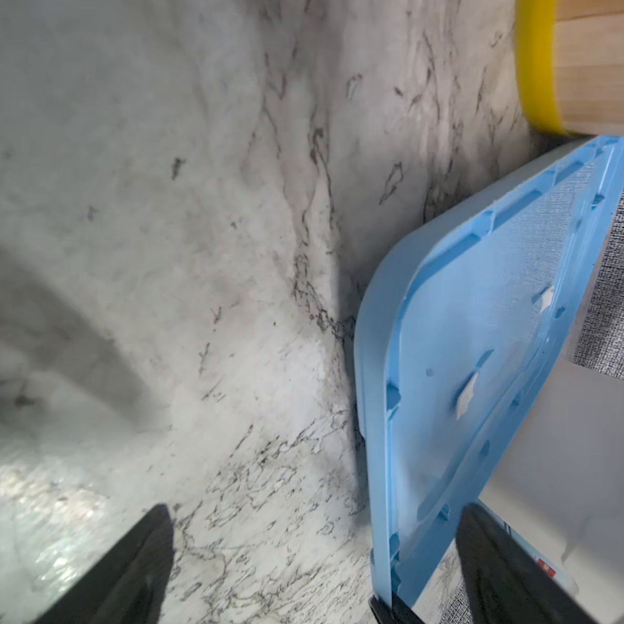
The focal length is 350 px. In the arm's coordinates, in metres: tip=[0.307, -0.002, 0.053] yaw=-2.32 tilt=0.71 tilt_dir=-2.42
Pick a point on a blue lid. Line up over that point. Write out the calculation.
Blue lid: at (465, 360)
Spot straight below the gripper: (221, 420)
Gap right in the image ≈ 0.169 m
Gap up in the image ≈ -0.049 m (measured parallel to the ground, though from here the point appears above the landing spot)
Image right, in the arm's axes = (cos(yaw), sin(yaw)) = (cos(-2.32), sin(-2.32)) = (-0.681, -0.732)
Image up, in the arm's axes = (-sin(yaw), cos(yaw)) = (0.732, -0.681)
Move = gap right × image right + gap up × image up = 0.169 × (-0.681, -0.732) + (-0.049) × (0.732, -0.681) = (-0.151, -0.090) m
Goal = tip + move = (0.307, -0.002) + (-0.151, -0.090) = (0.156, -0.092) m
Distance to move = √((-0.151)² + (-0.090)²) = 0.176 m
Lined up before moving (within 0.02 m)? 0.176 ≥ 0.02, so no
